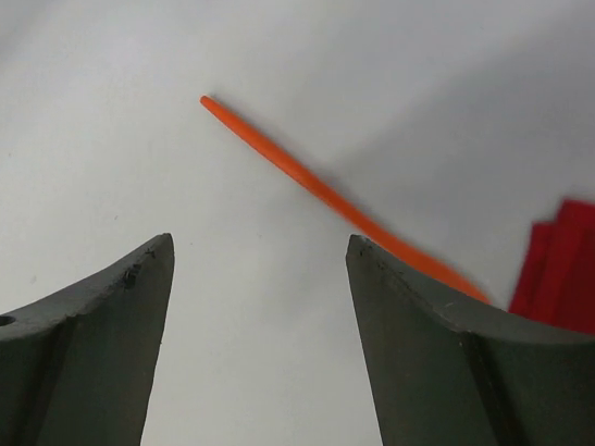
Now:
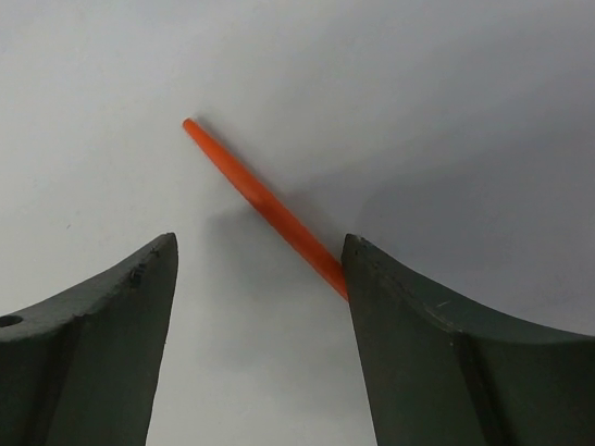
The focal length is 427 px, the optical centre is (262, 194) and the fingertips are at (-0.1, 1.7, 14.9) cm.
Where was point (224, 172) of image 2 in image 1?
[247, 141]
